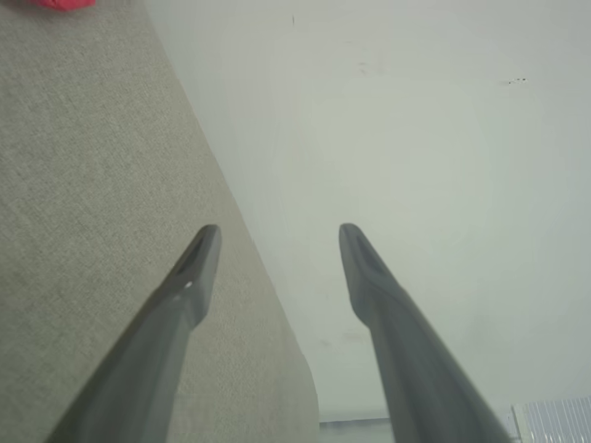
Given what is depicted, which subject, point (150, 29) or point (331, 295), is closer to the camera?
point (150, 29)

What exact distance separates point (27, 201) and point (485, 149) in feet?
2.329

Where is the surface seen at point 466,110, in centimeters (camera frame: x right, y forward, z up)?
(32.4, 56.5, 21.1)

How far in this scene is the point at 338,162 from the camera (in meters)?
0.623

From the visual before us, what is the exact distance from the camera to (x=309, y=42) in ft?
1.648

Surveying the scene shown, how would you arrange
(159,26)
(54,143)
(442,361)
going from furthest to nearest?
(159,26) > (54,143) > (442,361)

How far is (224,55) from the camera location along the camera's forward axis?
0.514 meters

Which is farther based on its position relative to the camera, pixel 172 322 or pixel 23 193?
pixel 23 193

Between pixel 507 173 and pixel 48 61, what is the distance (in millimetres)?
761

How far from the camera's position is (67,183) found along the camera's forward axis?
0.180 meters

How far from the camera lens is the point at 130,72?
26.8 cm

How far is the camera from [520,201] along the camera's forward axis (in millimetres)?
674

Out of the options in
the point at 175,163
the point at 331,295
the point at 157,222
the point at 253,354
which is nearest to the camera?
the point at 157,222

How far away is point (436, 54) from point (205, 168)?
443 mm

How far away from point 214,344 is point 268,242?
1.452ft

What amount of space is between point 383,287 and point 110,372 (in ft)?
0.212

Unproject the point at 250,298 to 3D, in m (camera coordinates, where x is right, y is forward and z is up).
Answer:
(-0.064, 0.424, -0.107)

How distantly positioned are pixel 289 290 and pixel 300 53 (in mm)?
575

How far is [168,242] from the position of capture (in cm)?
26.5

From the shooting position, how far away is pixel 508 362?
0.958 meters

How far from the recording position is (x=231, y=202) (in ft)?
1.485

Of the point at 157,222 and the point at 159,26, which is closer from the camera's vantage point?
the point at 157,222

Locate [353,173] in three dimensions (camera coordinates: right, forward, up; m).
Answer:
(0.121, 0.637, 0.101)
